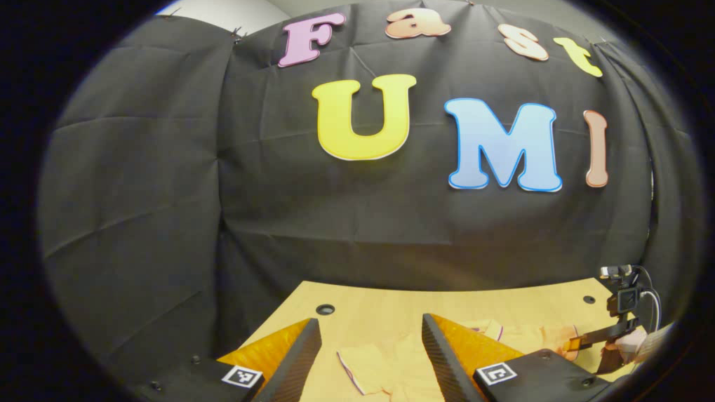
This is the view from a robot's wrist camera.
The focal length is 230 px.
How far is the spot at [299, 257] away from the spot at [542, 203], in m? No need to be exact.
~0.92 m
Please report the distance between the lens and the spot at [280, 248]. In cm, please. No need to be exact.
Looks like 84 cm.
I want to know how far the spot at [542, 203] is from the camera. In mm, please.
Around 575 mm.
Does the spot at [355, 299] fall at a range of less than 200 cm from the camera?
yes
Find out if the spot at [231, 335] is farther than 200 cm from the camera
no
